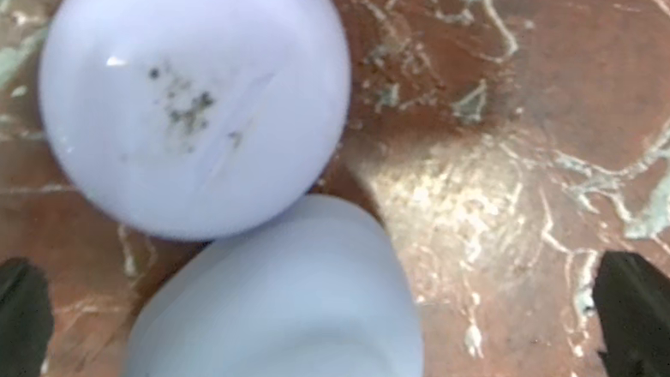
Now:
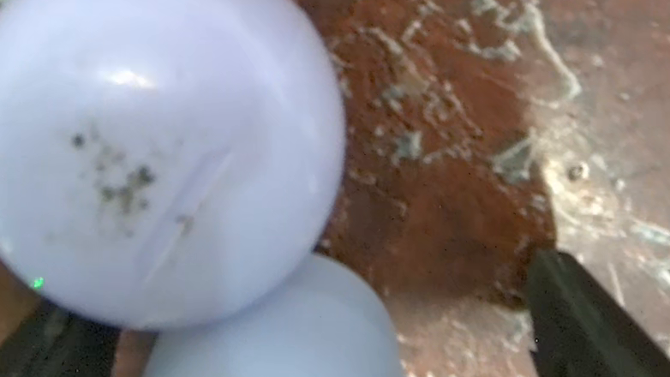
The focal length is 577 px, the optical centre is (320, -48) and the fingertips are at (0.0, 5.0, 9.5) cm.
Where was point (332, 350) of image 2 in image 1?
[350, 252]
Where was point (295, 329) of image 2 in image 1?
[315, 238]
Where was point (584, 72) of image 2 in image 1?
[520, 33]
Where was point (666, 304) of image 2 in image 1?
[583, 222]
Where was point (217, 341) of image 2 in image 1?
[253, 248]
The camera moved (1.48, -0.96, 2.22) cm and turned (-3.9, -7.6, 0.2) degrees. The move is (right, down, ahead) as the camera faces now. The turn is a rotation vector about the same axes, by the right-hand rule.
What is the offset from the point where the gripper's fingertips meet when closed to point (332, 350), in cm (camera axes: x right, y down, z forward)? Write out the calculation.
In image 1: (350, 252)
Lens distortion: small
Corrected for the turn = (350, 252) rotated by (3.9, 7.6, -0.2) degrees = (426, 208)
Shift in y = 208 - 350 = -142 px
Pixels from centre = 208 - (-48) = 256 px
Depth = (focal length * move down - pixels from centre * move ahead) / shift = (577 * (-0.96) - 256 * 2.22) / (-142) = (-553.92 - 568.32) / (-142) = -1122.24 / (-142) = 7.9 cm
Right of the camera ~ 0.2 cm
Down from the camera ~ 5.1 cm
Offset = (right, down, depth) - fingertips = (0.2, 5.1, 7.9) - (0.0, 5.0, 9.5) = (0.2, 0.1, -1.6) cm
Is that point where the fingertips would close? yes
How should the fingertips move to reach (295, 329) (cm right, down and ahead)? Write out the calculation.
In image 1: (315, 238)
Lens distortion: small
Corrected for the turn = (315, 238) rotated by (3.9, 7.6, -0.2) degrees = (392, 192)
Shift in y = 192 - 329 = -137 px
Pixels from centre = 192 - (-48) = 240 px
Depth = (focal length * move down - pixels from centre * move ahead) / shift = (577 * (-0.96) - 240 * 2.22) / (-137) = (-553.92 - 532.8) / (-137) = -1086.72 / (-137) = 7.9 cm
Right of the camera ~ -0.4 cm
Down from the camera ~ 4.9 cm
Offset = (right, down, depth) - fingertips = (-0.4, 4.9, 7.9) - (0.0, 5.0, 9.5) = (-0.4, -0.1, -1.6) cm
Is that point where the fingertips would close? yes
